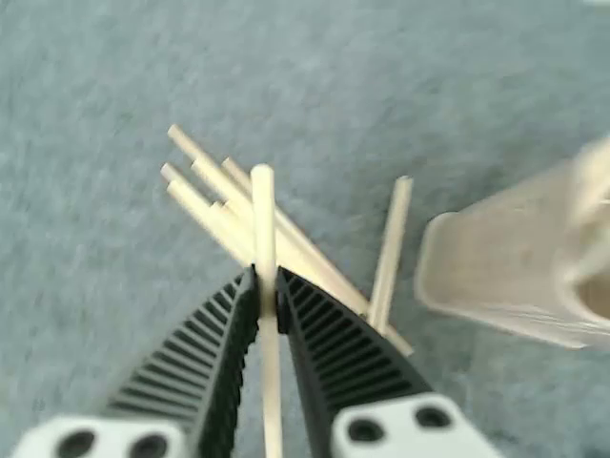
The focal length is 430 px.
<question>Who's farther from the camera here, point (162, 372) or point (505, 383)?</question>
<answer>Point (505, 383) is farther.</answer>
<question>Depth comparison between point (536, 163) and point (104, 408): which is farther?</question>
<answer>Point (536, 163) lies farther out.</answer>
<question>Along the viewing direction, how far away is point (460, 314)?</question>
<answer>I'd say 300 mm.</answer>
<question>So is point (130, 53) further from the camera than 570 mm, would you say? Yes or no?</question>
<answer>no</answer>
<question>What's the straight distance from point (505, 383) over to point (162, 372)?</question>
<answer>My estimate is 299 mm.</answer>
<question>How far back from the lens is point (10, 392)?</question>
<answer>Its depth is about 286 mm.</answer>
